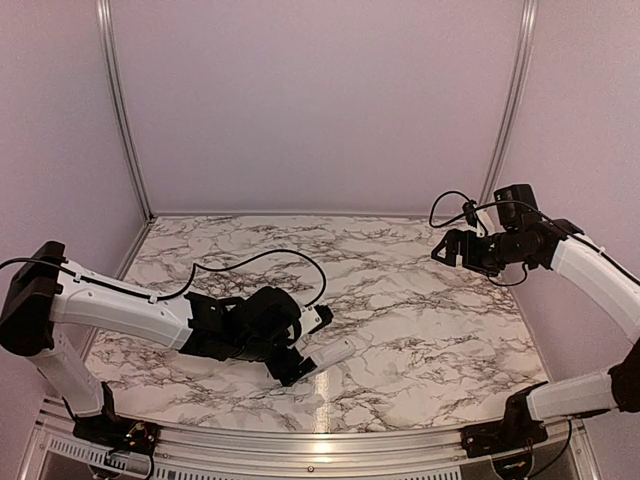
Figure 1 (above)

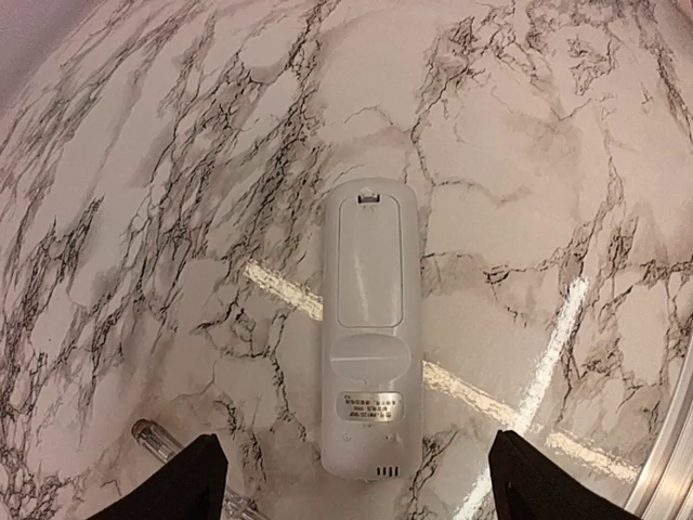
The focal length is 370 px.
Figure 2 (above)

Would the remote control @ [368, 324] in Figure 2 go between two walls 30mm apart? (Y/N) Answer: N.
